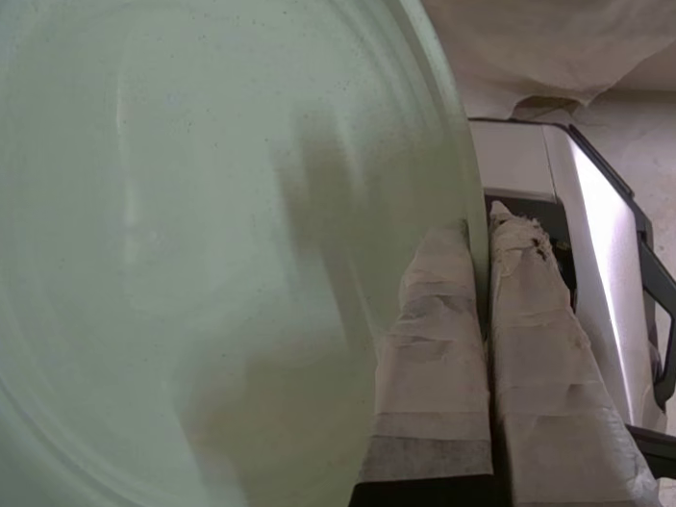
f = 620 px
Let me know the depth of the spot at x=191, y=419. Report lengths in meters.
0.202 meters

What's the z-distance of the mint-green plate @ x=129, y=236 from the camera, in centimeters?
20.1 centimeters

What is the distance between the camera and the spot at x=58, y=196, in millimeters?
206 millimeters

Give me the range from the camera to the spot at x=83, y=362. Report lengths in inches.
8.5 inches

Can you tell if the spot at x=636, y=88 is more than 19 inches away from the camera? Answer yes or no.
Yes

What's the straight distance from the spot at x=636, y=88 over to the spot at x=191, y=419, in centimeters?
88.9 centimeters

